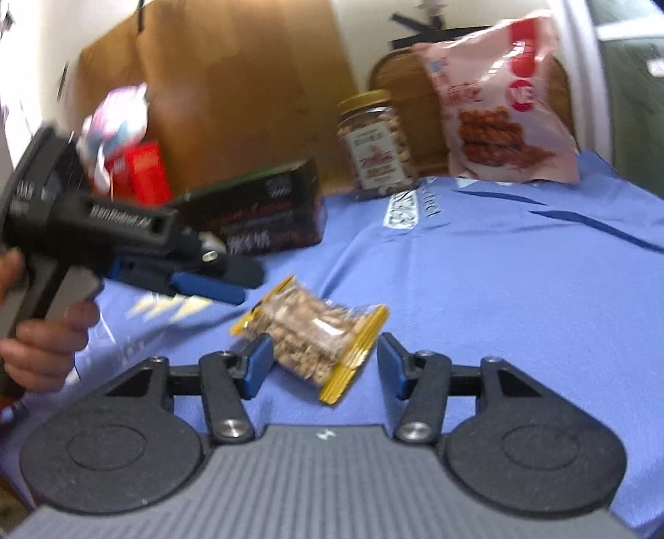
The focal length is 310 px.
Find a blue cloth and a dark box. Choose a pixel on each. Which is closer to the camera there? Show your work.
Blue cloth: pixel (498, 290), depth ≈ 18.4 cm
Dark box: pixel (265, 210), depth ≈ 31.4 cm
Compare the depths: 18.4 < 31.4
Closer: blue cloth
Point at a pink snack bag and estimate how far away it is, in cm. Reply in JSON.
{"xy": [502, 108], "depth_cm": 30.2}
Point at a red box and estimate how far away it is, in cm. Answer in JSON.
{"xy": [143, 174], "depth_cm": 51.0}
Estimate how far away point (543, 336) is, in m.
0.139
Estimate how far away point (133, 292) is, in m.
0.340
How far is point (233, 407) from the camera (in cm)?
6.4
